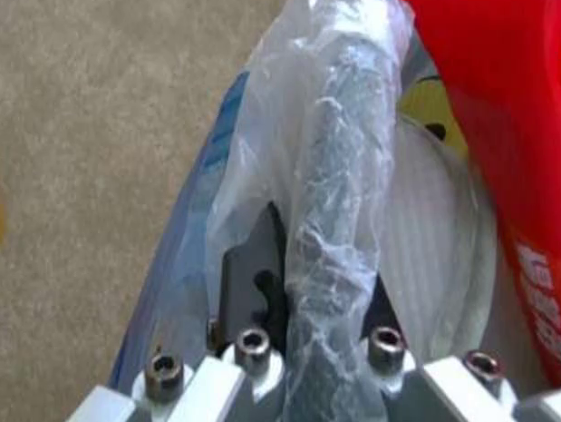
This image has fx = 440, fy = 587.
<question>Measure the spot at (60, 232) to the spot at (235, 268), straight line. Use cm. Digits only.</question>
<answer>46.8</answer>
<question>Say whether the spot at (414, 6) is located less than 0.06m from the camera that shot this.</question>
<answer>No</answer>
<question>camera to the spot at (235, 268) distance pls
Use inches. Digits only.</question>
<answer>4.3</answer>
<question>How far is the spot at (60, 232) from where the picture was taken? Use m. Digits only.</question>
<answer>0.506</answer>
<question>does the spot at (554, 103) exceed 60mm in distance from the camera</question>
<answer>Yes</answer>
